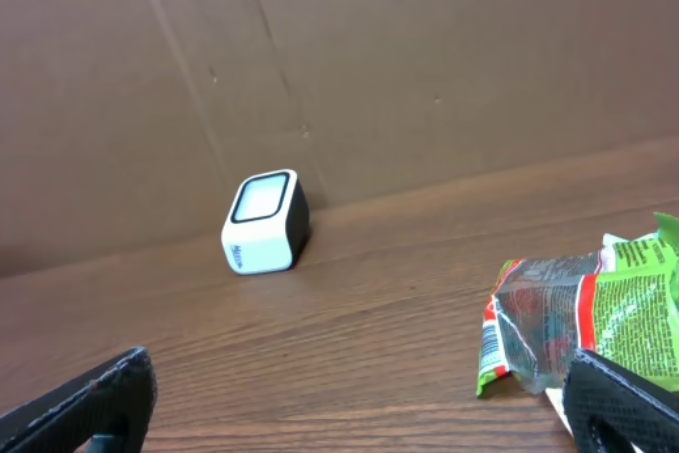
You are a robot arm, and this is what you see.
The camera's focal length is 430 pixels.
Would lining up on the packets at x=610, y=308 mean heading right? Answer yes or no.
Yes.
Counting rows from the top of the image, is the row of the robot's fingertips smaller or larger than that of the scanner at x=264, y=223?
Larger.
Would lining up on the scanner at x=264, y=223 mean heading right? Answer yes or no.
No.
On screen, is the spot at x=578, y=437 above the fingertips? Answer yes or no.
No.
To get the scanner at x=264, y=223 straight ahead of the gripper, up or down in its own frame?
down
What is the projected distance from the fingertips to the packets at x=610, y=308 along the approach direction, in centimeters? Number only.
13.2
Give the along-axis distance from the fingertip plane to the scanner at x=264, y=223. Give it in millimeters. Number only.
391
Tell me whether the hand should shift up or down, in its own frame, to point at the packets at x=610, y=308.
down
